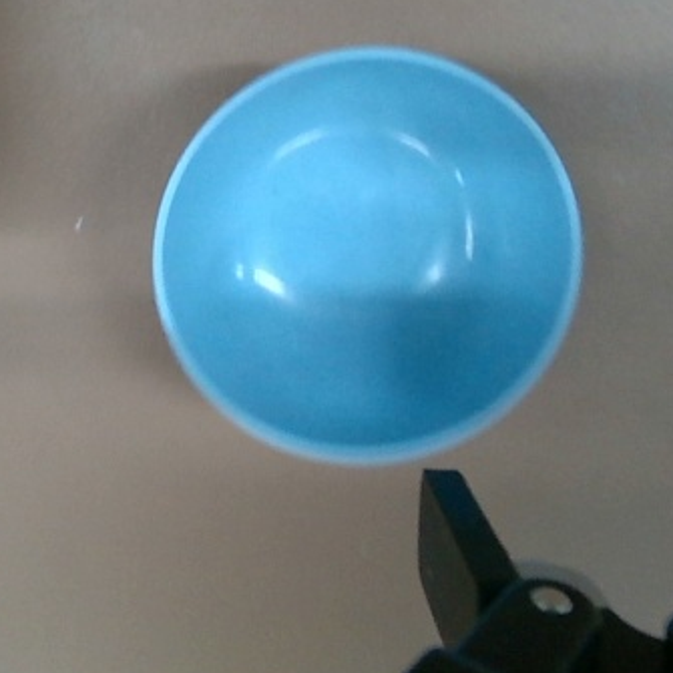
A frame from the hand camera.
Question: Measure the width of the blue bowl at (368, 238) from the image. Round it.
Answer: 13 centimetres

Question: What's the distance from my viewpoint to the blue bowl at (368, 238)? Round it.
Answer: 27 centimetres.

